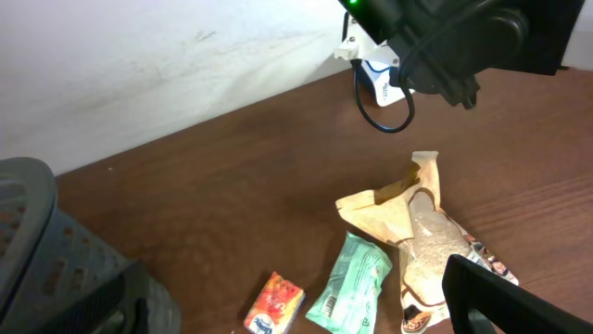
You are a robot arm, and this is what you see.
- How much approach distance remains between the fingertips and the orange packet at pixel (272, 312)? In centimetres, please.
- Approximately 18.5 centimetres.
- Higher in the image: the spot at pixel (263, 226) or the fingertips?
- The spot at pixel (263, 226).
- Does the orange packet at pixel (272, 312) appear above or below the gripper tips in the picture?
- Below.
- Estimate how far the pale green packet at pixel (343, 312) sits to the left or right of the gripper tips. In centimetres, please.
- Right: 5.4 centimetres.
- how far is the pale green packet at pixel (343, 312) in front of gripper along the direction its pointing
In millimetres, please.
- Approximately 171 millimetres.
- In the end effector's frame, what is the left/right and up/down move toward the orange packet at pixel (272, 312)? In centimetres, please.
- Left: 3.0 centimetres, down: 25.4 centimetres.
